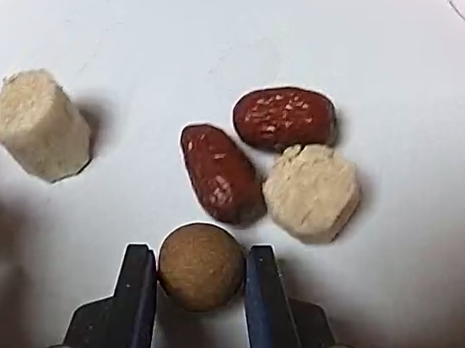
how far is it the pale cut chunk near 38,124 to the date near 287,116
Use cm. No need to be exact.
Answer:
7 cm.
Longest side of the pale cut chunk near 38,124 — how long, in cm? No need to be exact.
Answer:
4 cm.
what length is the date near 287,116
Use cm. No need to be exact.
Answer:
3 cm.
